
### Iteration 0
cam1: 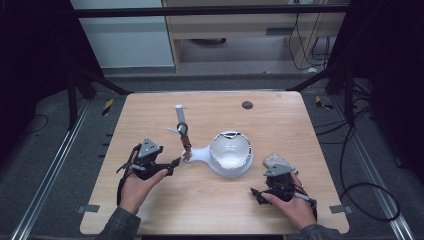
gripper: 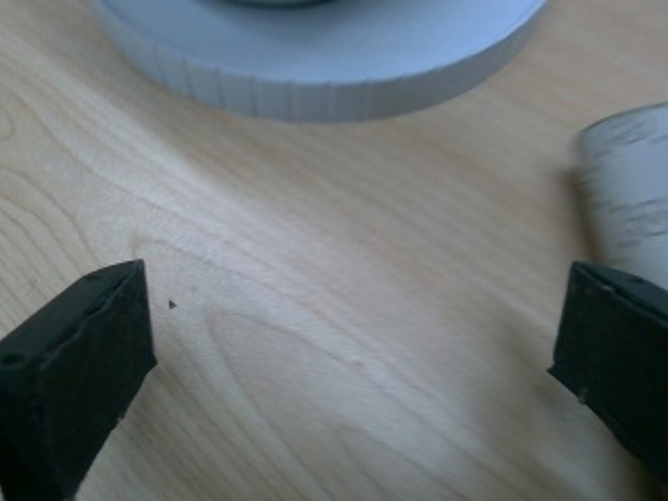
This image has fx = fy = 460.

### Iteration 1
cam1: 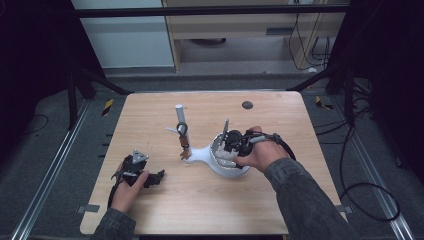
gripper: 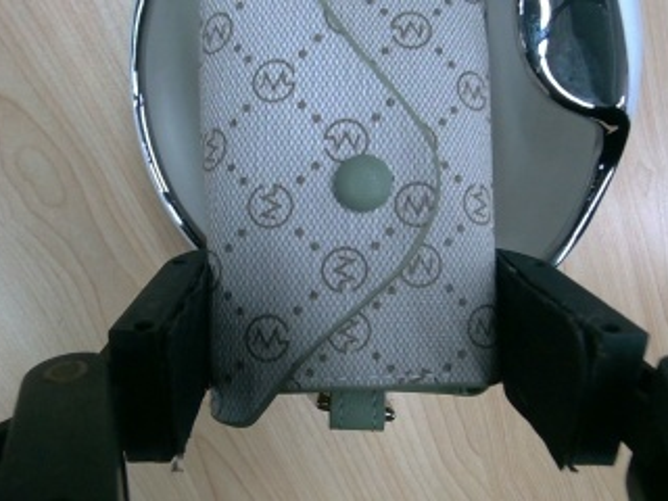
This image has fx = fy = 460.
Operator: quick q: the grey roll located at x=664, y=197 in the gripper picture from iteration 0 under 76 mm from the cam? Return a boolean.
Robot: False
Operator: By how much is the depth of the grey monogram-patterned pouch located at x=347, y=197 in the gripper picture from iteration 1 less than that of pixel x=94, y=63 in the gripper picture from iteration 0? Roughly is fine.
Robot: 61 mm.
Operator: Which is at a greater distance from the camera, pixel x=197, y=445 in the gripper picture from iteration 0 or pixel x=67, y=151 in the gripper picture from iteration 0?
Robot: Pixel x=67, y=151 in the gripper picture from iteration 0.
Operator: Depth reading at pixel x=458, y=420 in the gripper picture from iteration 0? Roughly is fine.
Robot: 99 mm.
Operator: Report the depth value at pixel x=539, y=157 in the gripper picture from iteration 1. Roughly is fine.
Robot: 128 mm.
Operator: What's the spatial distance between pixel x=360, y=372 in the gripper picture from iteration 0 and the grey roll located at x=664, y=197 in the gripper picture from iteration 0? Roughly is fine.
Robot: 76 mm.
